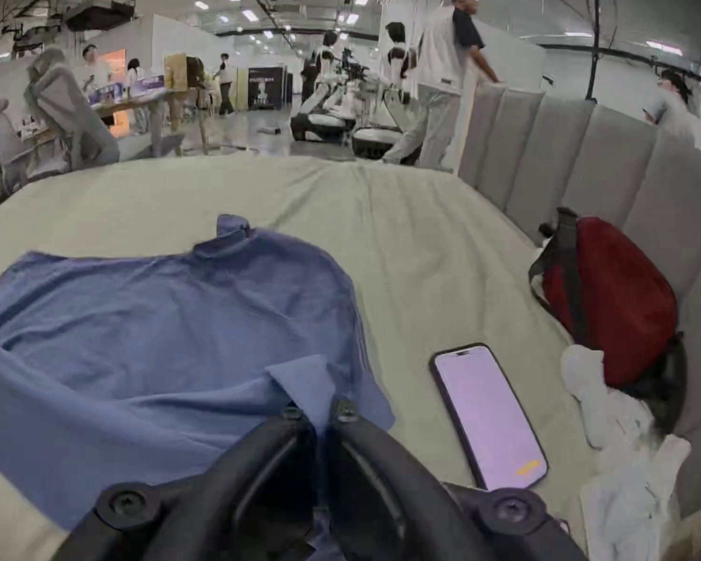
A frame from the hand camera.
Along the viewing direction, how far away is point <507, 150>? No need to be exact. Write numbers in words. Fifty-eight centimetres
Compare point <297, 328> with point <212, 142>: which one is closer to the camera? Point <297, 328>
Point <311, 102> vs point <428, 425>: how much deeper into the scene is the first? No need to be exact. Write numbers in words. Two hundred seventy-two centimetres
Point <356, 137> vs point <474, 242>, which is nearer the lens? Point <474, 242>
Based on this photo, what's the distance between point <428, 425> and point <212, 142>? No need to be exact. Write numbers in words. Three hundred seventy-five centimetres
